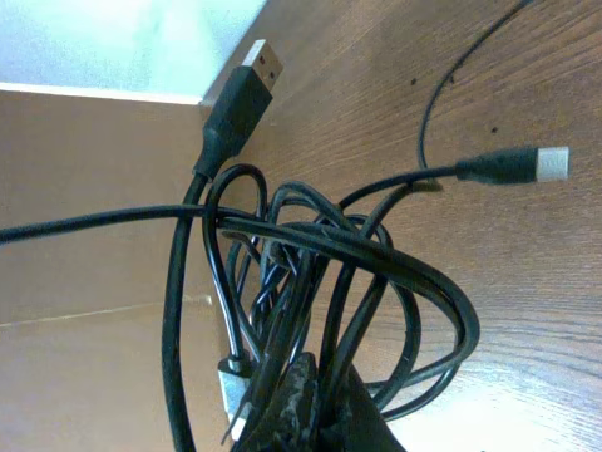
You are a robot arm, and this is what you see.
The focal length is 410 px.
Which object lies further away from the lens, the surface at (166, 119) or the surface at (28, 391)?

surface at (166, 119)

Which is farther away in this picture, the surface at (34, 413) or the surface at (487, 114)?

surface at (34, 413)

From this vantage point, how far off is the surface at (103, 293) in cm?

79.2

How far is the surface at (20, 275) from where the picture was taken in cm?

74.1

Camera-to-surface at (97, 196) range in cm?

80.0

